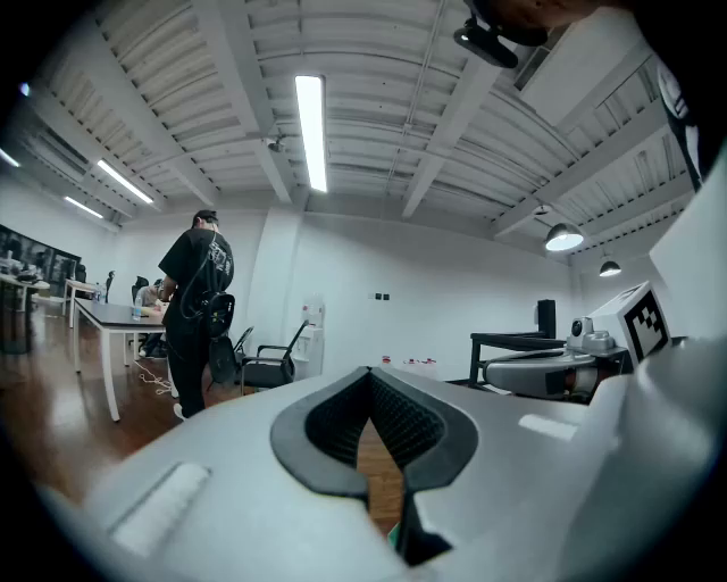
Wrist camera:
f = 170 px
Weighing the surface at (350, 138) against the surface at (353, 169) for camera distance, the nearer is the surface at (350, 138).
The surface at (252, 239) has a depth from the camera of 2.39 m.
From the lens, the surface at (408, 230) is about 2.62 m away.
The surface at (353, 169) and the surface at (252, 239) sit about 1.86 m from each other.
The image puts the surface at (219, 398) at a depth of 1.29 m.
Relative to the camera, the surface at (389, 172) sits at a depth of 2.05 m.
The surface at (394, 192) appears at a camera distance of 2.43 m.
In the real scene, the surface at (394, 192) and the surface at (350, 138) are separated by 1.11 m, point to point.
